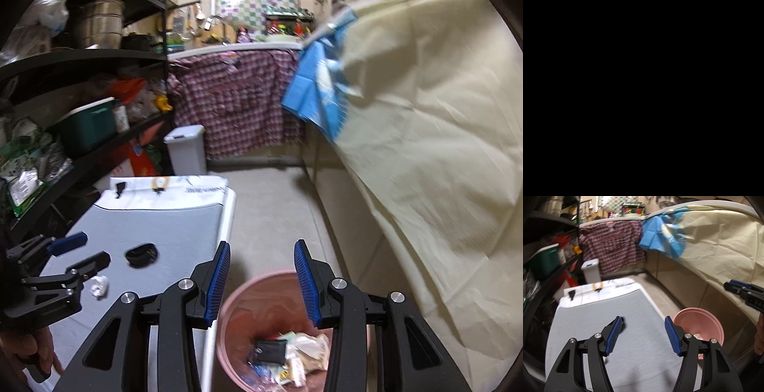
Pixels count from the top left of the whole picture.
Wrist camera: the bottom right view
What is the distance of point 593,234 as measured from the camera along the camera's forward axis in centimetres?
78.6

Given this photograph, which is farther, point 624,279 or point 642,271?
point 642,271

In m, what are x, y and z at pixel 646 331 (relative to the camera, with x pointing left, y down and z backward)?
(-0.008, 0.112, -0.266)

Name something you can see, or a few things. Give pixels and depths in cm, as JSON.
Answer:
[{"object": "bin", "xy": [703, 316], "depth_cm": 37.5}, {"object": "grey mat", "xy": [598, 324], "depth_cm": 28.3}]

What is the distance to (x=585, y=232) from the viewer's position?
724 mm

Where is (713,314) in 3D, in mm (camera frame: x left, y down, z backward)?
(-397, 114, -413)

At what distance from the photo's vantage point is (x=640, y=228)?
92.6cm

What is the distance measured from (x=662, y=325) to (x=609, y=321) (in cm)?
18.1

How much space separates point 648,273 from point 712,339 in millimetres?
1354

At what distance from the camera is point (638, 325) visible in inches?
11.23

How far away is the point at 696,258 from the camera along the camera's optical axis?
39.6 centimetres

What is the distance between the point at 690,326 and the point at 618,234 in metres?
1.14

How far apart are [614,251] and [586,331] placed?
100.9 cm

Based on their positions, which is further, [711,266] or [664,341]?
[711,266]

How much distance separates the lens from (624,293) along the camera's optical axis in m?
0.42

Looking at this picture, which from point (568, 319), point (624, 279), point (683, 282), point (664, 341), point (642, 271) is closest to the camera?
point (664, 341)

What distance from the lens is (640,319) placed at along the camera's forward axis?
0.30 m

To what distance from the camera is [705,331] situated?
1.219 ft
